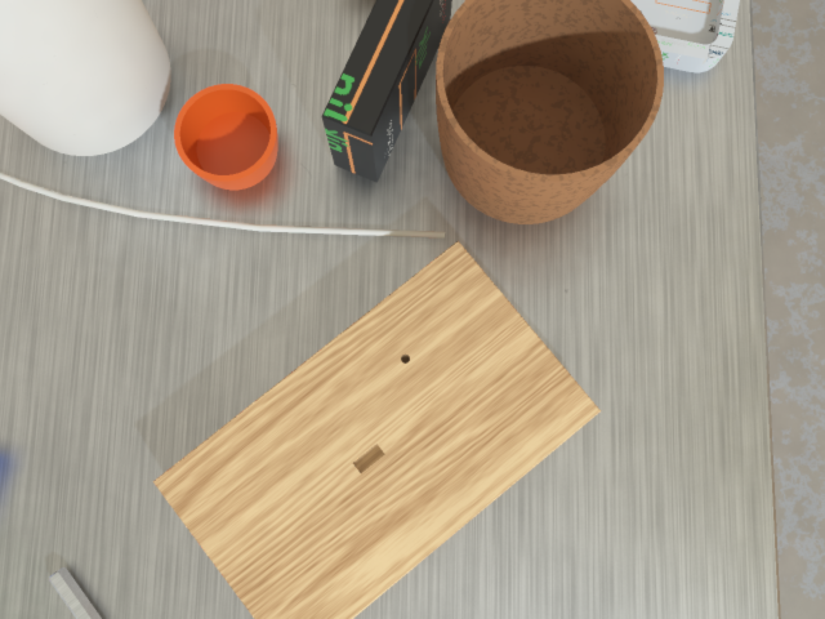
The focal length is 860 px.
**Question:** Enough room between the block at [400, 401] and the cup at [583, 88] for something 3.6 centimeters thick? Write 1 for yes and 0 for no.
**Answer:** 0

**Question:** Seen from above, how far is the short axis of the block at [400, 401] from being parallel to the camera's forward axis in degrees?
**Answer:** 39 deg

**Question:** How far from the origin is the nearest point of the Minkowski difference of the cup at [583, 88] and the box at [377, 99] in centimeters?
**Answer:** 1.4 centimeters

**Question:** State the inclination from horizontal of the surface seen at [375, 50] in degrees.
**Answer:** 0 deg

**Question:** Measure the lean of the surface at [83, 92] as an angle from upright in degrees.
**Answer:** 1 deg

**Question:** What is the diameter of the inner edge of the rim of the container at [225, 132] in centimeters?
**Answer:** 4.4 centimeters

